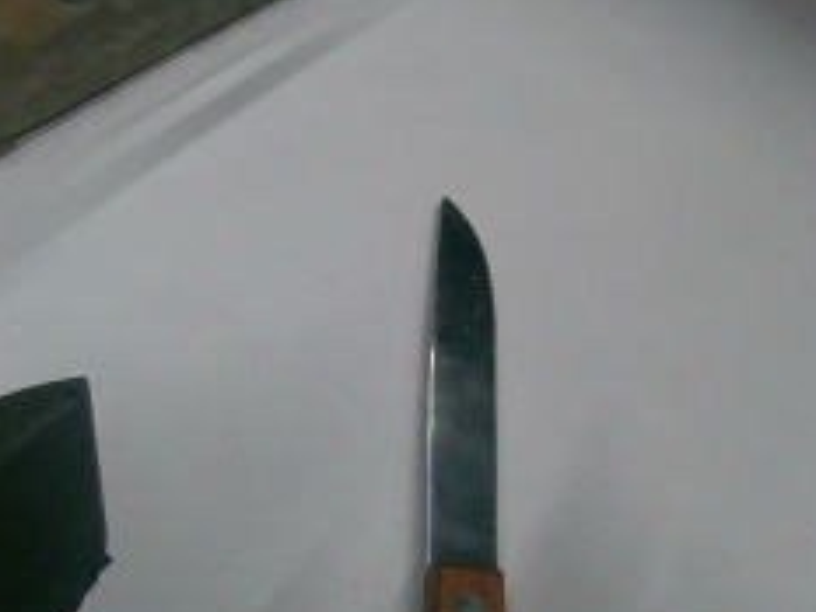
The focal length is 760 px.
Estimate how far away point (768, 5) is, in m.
0.34
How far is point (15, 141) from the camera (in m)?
0.20
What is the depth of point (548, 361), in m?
0.18
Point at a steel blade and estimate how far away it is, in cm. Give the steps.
Location: (464, 326)
Edges: (432, 382), (492, 382)
Span in pixels = 492 − 432 = 60 px
Real span ≈ 1.3 cm
Depth = focal length × real span ÷ span in pixels = 760 × 1.3 ÷ 60 = 16.5 cm
